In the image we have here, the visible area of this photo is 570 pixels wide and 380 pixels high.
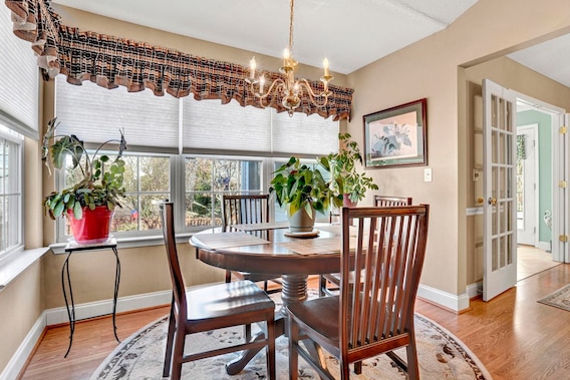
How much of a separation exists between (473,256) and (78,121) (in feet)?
12.0

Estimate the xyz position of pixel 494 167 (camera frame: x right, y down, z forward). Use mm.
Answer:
(2041, -215, 2940)

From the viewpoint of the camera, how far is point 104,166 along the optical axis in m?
2.69

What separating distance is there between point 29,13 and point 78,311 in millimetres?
2097

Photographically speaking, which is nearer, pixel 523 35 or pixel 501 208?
pixel 523 35

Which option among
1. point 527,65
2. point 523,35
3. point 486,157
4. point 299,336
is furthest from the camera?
point 527,65

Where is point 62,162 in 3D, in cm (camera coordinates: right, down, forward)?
(-150, -18, 216)

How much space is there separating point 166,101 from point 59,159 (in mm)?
1023

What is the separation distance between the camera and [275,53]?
325cm

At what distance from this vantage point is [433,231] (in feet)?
9.32

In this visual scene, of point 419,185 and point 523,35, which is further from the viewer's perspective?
point 419,185

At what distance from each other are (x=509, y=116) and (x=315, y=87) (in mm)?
2035

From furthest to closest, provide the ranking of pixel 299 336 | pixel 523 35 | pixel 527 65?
1. pixel 527 65
2. pixel 523 35
3. pixel 299 336

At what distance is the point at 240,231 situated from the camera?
2189 mm

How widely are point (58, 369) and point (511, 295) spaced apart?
375 centimetres

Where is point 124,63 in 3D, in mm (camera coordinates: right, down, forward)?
(-1269, -1006, 2523)

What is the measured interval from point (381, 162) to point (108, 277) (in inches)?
112

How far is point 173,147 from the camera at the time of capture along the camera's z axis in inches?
114

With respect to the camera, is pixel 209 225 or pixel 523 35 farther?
pixel 209 225

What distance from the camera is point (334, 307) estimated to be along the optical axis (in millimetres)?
1558

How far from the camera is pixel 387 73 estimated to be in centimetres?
330

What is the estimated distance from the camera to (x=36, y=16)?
1631mm

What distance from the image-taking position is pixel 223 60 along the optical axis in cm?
303
